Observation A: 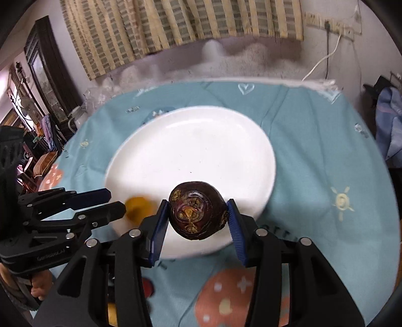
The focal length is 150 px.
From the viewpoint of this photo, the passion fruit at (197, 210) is 10.2 cm away.
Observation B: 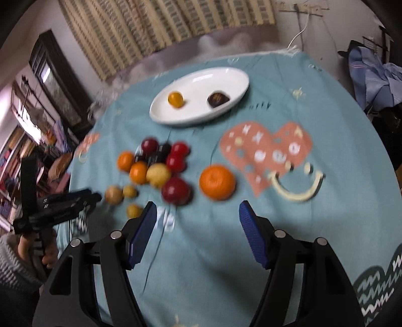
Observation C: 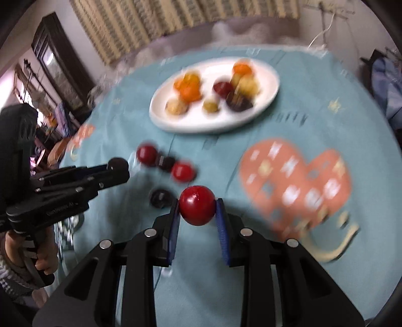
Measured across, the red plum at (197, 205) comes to 2.8 cm.
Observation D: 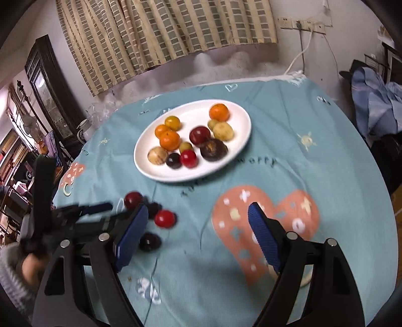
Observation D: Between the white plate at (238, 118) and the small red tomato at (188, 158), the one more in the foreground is the small red tomato.
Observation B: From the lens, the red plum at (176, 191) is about 19.5 cm away.
